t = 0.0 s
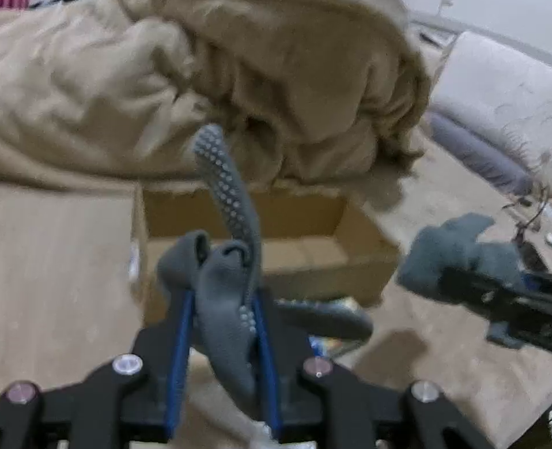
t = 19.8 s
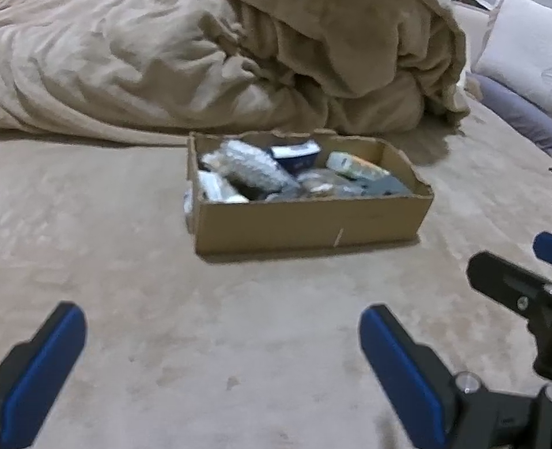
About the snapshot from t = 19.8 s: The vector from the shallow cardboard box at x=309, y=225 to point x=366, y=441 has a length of 8 inches.
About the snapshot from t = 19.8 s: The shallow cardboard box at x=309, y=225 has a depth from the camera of 13 inches.
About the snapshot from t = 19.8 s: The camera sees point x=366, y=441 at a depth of 9 inches.
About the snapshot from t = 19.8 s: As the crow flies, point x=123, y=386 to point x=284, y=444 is 5 inches.
